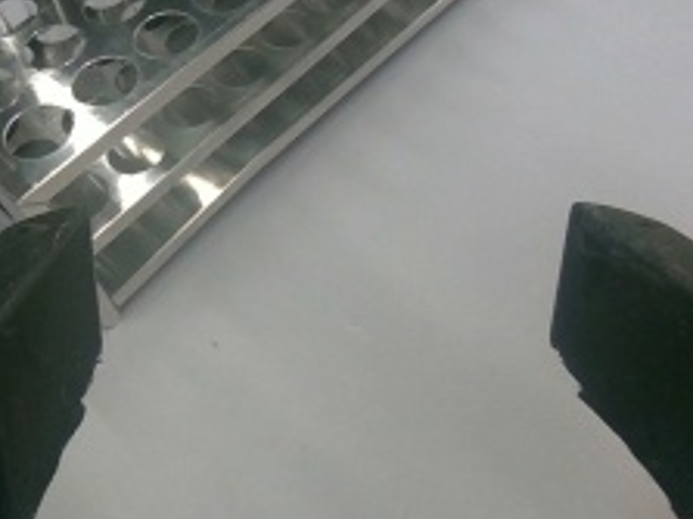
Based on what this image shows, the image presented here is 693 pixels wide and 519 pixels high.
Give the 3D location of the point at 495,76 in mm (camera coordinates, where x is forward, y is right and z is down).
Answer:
(279, 59, -74)

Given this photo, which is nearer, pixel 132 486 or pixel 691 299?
pixel 691 299

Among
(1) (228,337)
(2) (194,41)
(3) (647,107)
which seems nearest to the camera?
(2) (194,41)

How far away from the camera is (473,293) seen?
227 mm

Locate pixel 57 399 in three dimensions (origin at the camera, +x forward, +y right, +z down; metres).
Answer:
(0.082, -0.036, 0.018)

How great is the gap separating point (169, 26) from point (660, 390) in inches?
6.32

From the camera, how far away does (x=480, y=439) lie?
0.662 feet

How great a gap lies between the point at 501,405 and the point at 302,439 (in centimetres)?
6.0

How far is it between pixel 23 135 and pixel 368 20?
0.145m

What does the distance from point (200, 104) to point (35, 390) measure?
152 mm

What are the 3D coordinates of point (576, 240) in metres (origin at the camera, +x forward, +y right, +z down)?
(0.100, 0.032, -0.003)

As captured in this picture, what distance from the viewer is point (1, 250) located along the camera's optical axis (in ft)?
0.273

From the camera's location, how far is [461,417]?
0.674 feet

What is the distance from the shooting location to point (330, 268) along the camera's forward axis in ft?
0.764

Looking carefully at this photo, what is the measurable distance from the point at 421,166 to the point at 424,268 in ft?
0.146

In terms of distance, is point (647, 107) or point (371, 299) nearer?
point (371, 299)

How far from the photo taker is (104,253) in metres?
0.208

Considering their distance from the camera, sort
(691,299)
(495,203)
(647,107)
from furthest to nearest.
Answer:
1. (647,107)
2. (495,203)
3. (691,299)

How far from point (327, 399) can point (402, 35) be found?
15.2cm

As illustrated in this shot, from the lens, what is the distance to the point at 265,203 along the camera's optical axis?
0.813 ft

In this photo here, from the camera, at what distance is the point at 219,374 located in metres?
0.213

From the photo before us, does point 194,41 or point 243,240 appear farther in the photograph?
point 243,240

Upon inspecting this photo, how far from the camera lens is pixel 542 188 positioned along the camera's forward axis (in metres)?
0.250
